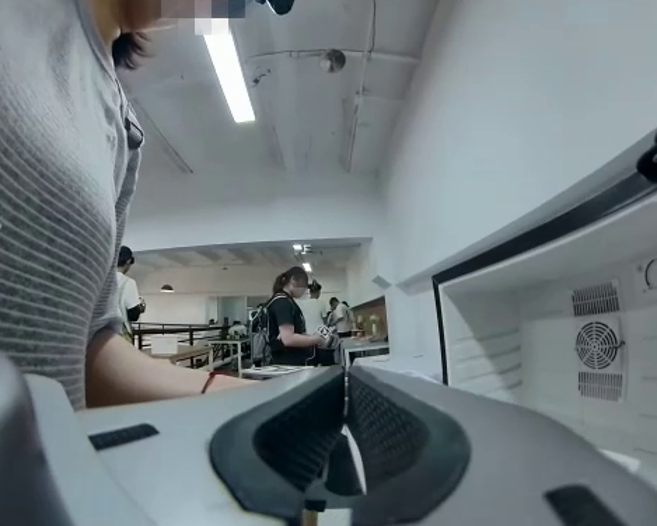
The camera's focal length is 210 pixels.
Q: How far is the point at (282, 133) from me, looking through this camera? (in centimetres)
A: 213.5 centimetres.
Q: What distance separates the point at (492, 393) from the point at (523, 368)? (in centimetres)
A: 9.9 centimetres.
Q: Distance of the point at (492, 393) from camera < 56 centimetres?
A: Yes.
